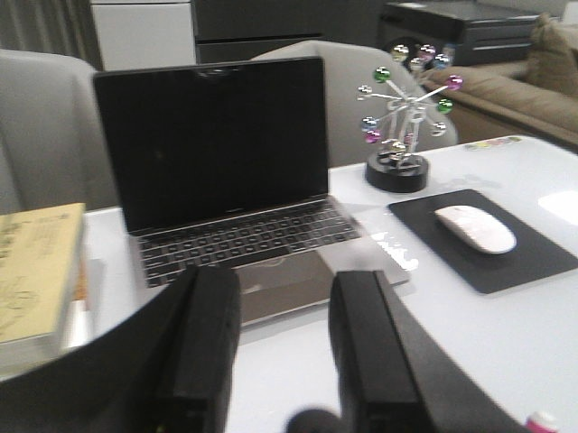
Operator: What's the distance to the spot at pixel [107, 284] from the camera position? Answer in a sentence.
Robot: Looking through the camera, the spot at pixel [107, 284] is about 51.9 cm away.
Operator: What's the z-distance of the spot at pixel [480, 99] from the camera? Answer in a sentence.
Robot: Along the camera's viewing axis, the spot at pixel [480, 99] is 150.3 cm out.
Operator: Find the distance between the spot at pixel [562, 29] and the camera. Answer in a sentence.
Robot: The image puts the spot at pixel [562, 29] at a depth of 157.9 cm.
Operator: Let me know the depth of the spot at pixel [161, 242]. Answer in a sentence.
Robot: From the viewpoint of this photo, the spot at pixel [161, 242] is 57.4 cm away.
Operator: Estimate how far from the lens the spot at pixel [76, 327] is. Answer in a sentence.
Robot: The spot at pixel [76, 327] appears at a camera distance of 41.5 cm.
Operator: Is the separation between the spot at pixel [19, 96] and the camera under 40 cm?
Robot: Nope.
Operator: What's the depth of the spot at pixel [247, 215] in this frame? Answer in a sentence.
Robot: The spot at pixel [247, 215] appears at a camera distance of 63.1 cm.
